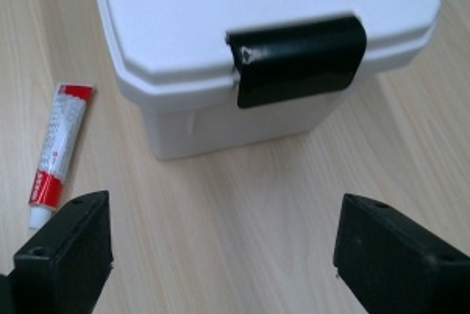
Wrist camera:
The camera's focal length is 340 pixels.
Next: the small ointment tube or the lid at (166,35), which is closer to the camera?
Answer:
The lid, by the look of it.
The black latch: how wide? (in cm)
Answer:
I'd say 3.6cm.
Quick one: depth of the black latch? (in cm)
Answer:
Looks like 16.6cm.
